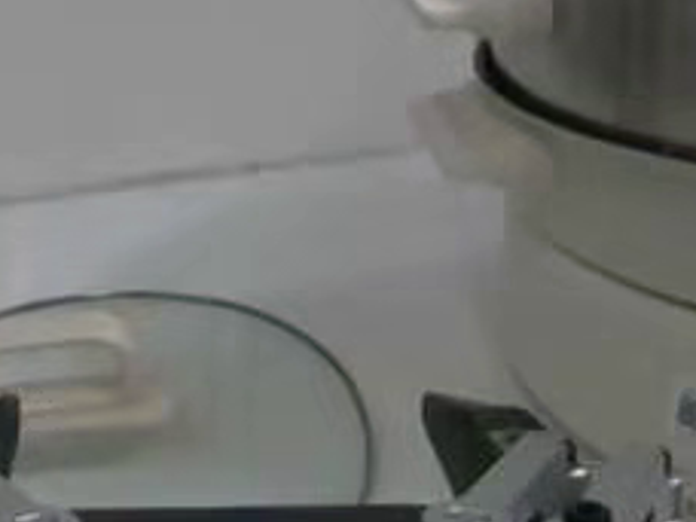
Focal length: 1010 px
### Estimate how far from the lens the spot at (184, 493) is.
17.0 in

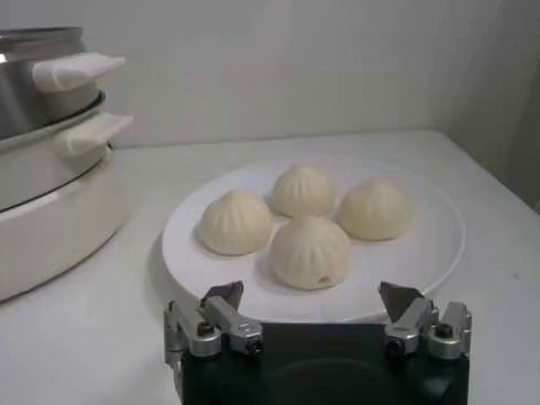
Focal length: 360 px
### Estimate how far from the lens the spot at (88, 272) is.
15.4 in

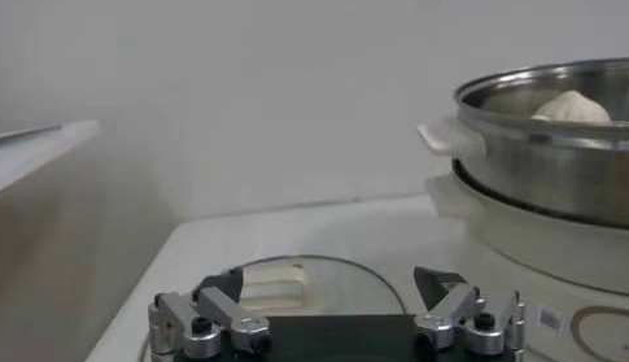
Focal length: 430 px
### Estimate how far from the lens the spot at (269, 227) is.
27.4 in

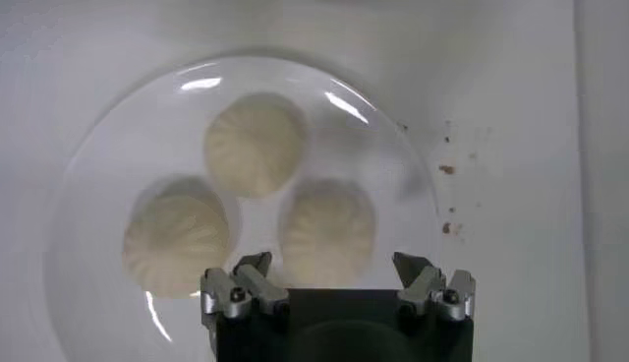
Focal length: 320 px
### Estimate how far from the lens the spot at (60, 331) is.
10.1 in

